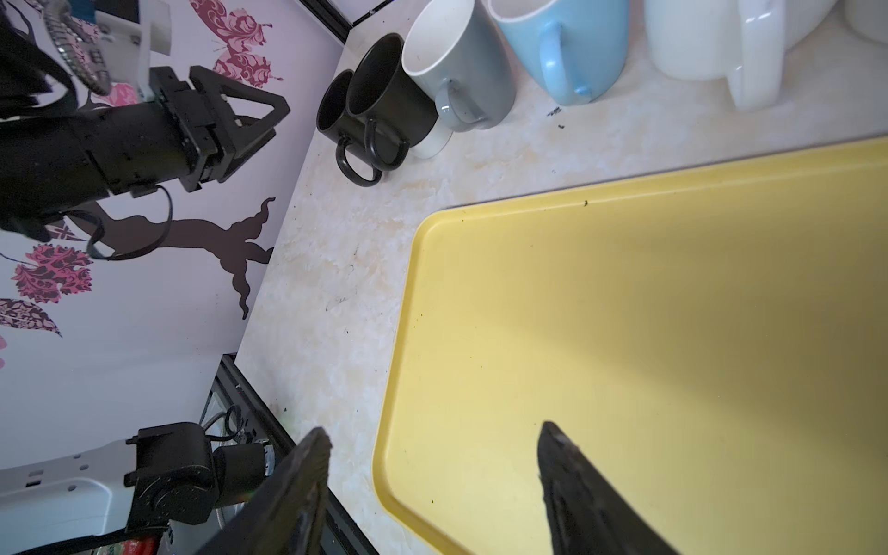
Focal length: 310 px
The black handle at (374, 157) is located 29.4 centimetres from the end effector's fingertips.
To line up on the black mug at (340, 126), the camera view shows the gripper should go up.
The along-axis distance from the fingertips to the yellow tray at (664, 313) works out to 10.1 centimetres.
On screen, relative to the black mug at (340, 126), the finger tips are lower.
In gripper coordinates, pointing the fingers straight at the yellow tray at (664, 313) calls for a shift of 14.4 centimetres right and 2.4 centimetres down.
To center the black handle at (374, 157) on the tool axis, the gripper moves 6.5 centimetres left and 3.8 centimetres up.
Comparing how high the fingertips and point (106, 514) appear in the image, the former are higher.
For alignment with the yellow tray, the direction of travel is right.
